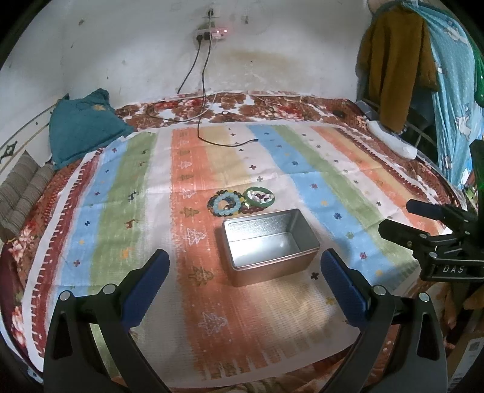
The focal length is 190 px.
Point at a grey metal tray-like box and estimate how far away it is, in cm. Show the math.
Position in the image: (268, 246)
Edges: (266, 213), (276, 277)
Apparent span = √((276 − 266)² + (277 − 213)²) = 65 px
Real span ≈ 10.9 cm
Distance = focal length × real span ÷ apparent span = 190 × 10.9 ÷ 65 = 31.9 cm
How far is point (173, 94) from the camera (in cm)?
90.3
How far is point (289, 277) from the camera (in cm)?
29.3
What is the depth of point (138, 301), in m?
0.067
